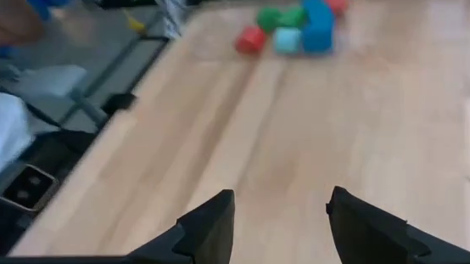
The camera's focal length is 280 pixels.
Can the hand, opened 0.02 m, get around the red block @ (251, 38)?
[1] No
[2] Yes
[1] No
